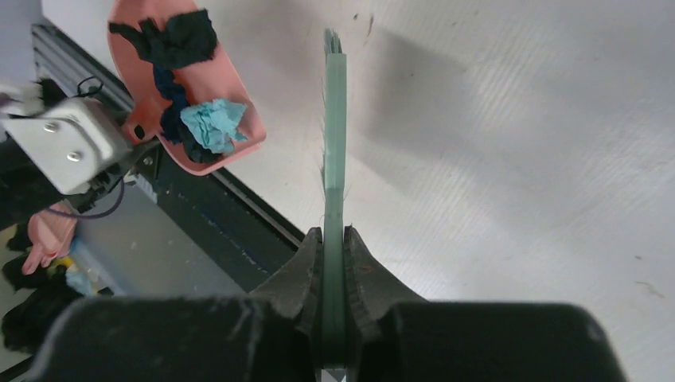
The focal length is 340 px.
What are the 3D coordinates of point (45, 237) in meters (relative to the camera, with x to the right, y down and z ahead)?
(-0.712, 0.106, 0.828)

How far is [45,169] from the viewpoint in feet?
0.691

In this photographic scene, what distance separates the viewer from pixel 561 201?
0.834 ft

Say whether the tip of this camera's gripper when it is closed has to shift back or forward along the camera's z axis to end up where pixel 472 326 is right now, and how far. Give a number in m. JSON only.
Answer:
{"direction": "back", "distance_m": 0.117}

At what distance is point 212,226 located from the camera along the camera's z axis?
19.88 inches

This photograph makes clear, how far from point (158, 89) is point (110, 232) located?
1.837ft

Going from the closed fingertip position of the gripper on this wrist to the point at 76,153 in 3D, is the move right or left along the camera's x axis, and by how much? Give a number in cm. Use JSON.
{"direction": "left", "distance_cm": 16.0}

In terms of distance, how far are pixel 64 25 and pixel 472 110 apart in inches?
26.87

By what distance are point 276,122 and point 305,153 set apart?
0.161 feet

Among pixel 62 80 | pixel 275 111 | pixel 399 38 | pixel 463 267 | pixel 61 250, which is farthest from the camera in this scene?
pixel 61 250

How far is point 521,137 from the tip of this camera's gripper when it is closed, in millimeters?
186

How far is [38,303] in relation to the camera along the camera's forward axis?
6.984ft

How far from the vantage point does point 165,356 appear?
31 millimetres

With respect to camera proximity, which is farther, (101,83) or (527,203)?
(101,83)

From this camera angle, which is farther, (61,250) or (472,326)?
(61,250)

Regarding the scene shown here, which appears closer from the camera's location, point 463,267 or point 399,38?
point 399,38

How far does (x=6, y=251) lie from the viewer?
2.458 metres

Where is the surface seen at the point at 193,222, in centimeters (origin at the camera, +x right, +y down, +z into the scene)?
(-22.5, 4.4, 53.1)

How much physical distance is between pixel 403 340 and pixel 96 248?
96.1 centimetres

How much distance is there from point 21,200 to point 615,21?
0.418m

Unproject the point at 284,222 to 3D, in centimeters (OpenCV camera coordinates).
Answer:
(-6.7, 3.6, 43.1)

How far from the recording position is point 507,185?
0.272 metres

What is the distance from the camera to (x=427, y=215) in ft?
1.037

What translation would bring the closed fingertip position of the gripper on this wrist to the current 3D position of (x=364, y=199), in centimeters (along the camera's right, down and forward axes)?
(2.8, -1.2, 19.9)

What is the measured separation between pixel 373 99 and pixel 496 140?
0.111 metres

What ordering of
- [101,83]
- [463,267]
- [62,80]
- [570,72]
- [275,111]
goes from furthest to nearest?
[62,80]
[101,83]
[275,111]
[463,267]
[570,72]

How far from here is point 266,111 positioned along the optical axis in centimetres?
38.6
